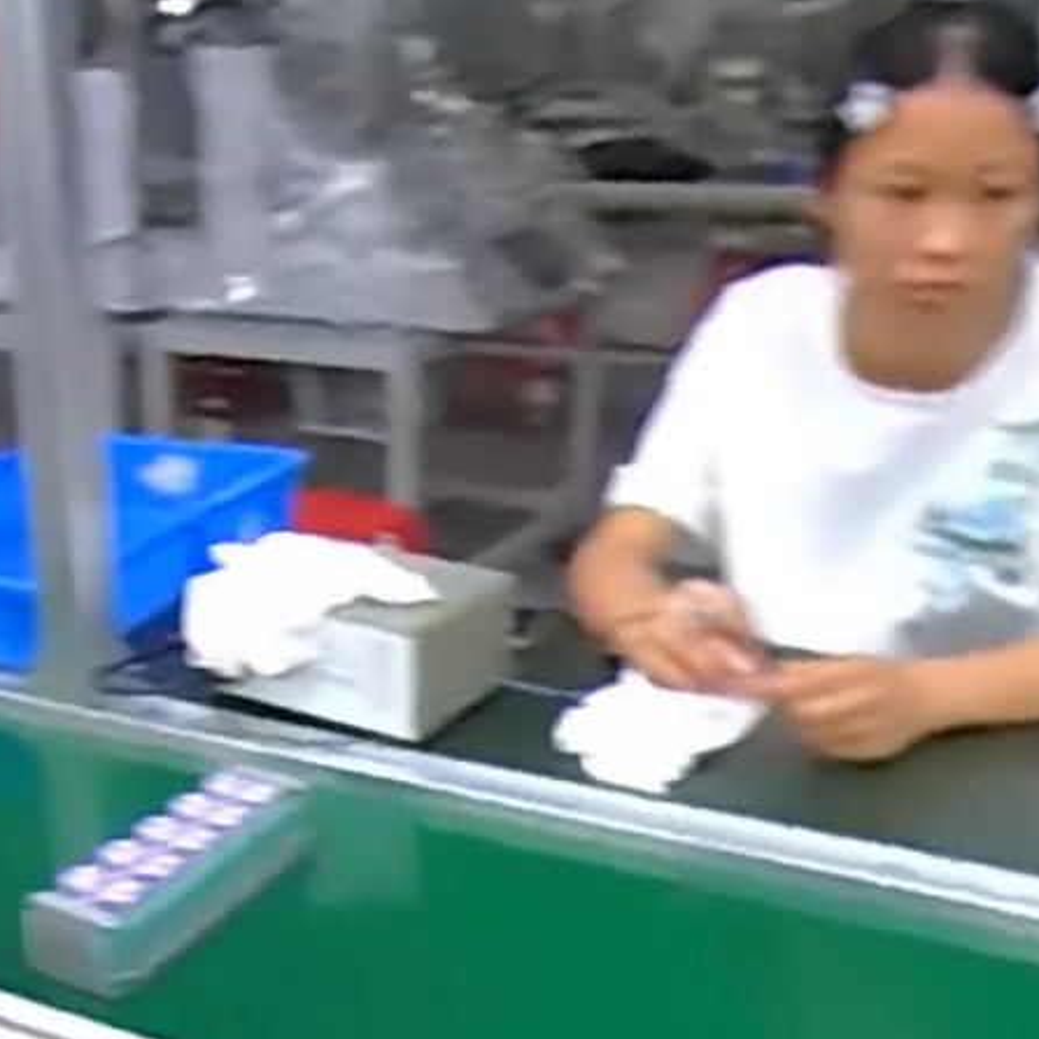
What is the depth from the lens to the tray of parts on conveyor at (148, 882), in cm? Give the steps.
Edge pixels: (39, 971), (300, 781)
True size parallel to the image plane: about 17.5 cm
Apparent size = sqrt((300 - 39)^2 + (971 - 781)^2) = 323 px
Focal length: about 1600 px
Distance from the camera = focal length * true size / apparent size = 1600 * 17.5 / 323 = 86.7 cm
